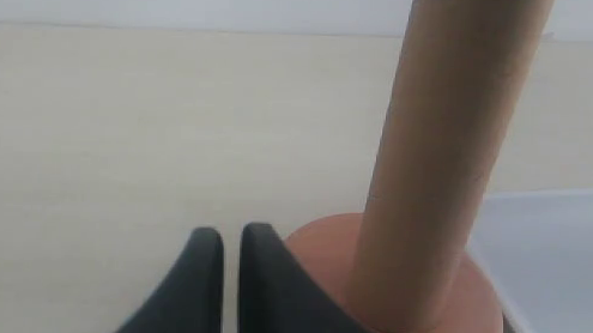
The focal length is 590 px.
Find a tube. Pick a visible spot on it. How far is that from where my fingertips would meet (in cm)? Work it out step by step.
Where the fingertips would meet: pixel (239, 294), depth ≈ 12.0 cm
Tube: pixel (449, 104), depth ≈ 23.3 cm
Forward = object depth - fingertip depth = 23.3 - 12.0 = 11.3 cm
Right of the fingertips ≈ 8.4 cm
Down from the fingertips ≈ -4.5 cm
Straight-line distance = sqrt(forward^2 + right^2 + down^2) = sqrt(11.3^2 + 8.4^2 + (-4.5)^2) = 14.8 cm
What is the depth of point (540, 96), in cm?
58.0
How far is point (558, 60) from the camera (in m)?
0.65
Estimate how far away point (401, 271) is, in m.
0.29
